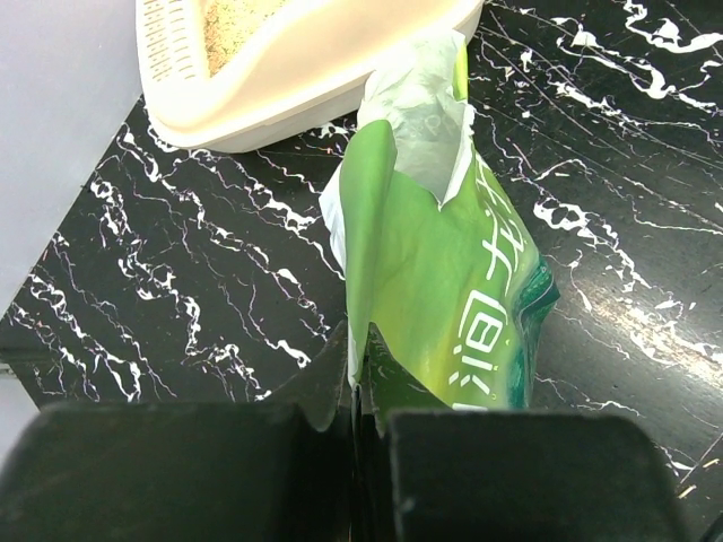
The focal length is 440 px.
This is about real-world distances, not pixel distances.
The vector from the spot at pixel [379, 185] to the spot at pixel [257, 346] has a length of 363 mm.
The spot at pixel [43, 339] has a depth from the camera of 575 mm.
From where the picture was taken, the spot at pixel [379, 185] is about 126 mm away.
Measured in 3D, the distance from the spot at pixel [654, 219] to the spot at pixel [43, 339] is 703 mm.
As the crow flies, the spot at pixel [38, 105] to the spot at pixel [315, 391] is 589 mm.
The spot at pixel [315, 391] appears at a camera distance of 87 mm.
